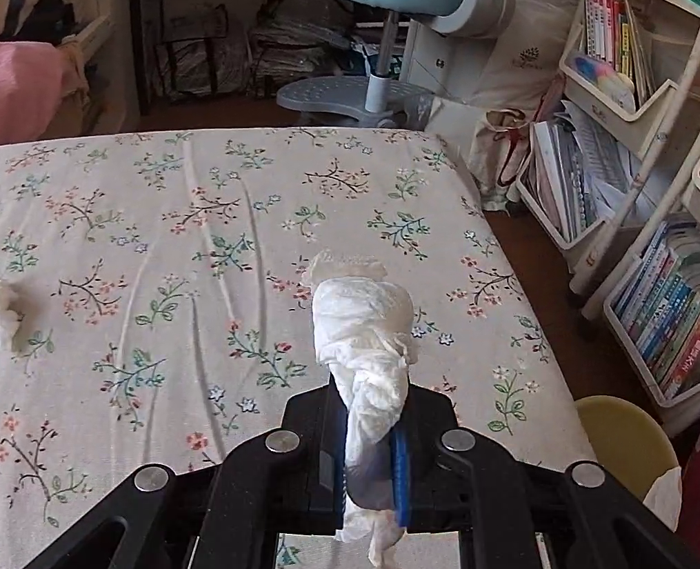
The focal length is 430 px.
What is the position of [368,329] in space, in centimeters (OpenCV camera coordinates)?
(0.4, 1.0, 9.5)

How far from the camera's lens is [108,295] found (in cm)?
23.6

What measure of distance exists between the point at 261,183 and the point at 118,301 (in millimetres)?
146

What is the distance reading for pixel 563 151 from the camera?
0.760 meters

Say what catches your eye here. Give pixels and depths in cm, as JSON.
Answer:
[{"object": "twisted white tissue", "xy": [364, 347], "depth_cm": 9.2}, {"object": "floral bed", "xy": [156, 188], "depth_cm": 30.4}]

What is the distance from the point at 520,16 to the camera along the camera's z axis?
2.181ft

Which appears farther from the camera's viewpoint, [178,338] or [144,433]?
[178,338]

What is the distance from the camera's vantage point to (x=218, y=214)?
294 millimetres

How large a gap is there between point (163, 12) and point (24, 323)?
1499 mm

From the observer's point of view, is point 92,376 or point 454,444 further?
point 92,376

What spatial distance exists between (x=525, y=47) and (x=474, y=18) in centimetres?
28.2

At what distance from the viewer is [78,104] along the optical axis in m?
0.581

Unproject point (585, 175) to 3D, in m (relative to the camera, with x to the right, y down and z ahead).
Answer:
(0.471, -0.211, 0.735)

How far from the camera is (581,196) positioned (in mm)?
765

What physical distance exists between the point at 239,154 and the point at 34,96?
354 millimetres

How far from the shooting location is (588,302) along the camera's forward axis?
754mm

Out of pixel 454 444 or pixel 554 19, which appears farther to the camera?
pixel 554 19

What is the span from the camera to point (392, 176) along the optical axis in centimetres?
34.3
